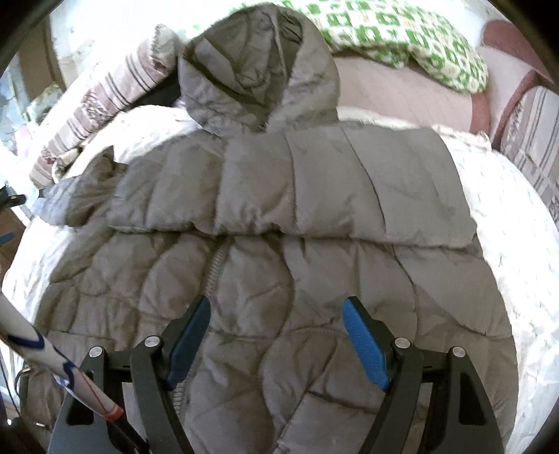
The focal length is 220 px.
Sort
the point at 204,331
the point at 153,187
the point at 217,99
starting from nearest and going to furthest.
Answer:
the point at 204,331, the point at 153,187, the point at 217,99

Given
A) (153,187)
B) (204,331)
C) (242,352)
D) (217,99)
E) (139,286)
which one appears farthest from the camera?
(217,99)

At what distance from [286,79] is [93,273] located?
400 mm

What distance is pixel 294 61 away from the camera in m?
0.26

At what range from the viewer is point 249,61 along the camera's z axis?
0.897 ft

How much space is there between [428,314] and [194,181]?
0.23 m

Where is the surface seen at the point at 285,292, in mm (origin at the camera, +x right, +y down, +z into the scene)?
(6, 36, 147)

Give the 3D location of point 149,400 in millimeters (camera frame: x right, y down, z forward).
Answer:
(-37, 46, 41)

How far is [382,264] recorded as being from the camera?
15.0 cm

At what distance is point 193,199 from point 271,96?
0.28 m

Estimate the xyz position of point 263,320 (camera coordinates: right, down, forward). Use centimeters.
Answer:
(-0.8, 5.2, 13.5)

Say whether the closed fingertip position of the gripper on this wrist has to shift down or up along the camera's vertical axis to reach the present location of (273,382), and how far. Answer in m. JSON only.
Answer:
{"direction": "down", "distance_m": 0.046}

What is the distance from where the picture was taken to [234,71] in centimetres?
28.6

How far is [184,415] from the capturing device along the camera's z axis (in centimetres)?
9.2

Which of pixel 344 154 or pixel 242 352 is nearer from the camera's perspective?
pixel 242 352

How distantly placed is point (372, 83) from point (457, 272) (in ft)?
1.37

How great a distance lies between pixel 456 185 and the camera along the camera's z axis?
6.59 inches

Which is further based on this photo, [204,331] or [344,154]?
[344,154]

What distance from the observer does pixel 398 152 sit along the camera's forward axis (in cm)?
19.3

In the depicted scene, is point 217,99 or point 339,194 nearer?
point 339,194

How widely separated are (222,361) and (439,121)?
0.59 m

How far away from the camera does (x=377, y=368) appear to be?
0.211ft

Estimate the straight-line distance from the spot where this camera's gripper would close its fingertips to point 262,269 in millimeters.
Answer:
37

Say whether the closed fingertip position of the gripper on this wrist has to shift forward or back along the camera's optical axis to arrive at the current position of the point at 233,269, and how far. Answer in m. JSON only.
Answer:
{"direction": "forward", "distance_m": 0.034}

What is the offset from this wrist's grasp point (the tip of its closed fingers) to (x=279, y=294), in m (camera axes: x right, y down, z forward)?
(0.001, 0.001, 0.017)

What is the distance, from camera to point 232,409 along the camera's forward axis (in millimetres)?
96

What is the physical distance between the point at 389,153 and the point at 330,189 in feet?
0.31
